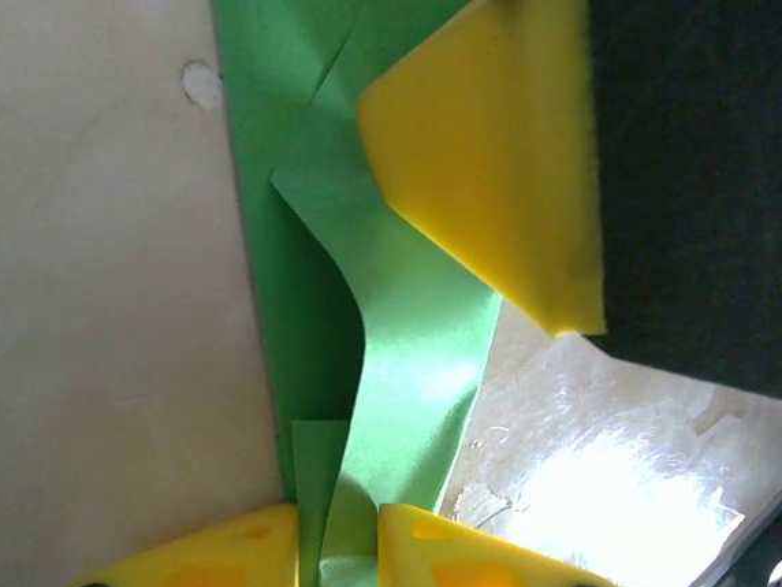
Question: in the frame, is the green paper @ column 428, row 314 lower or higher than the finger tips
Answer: higher

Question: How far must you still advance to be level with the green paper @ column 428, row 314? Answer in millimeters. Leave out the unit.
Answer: 11

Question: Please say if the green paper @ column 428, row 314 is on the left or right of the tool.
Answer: right

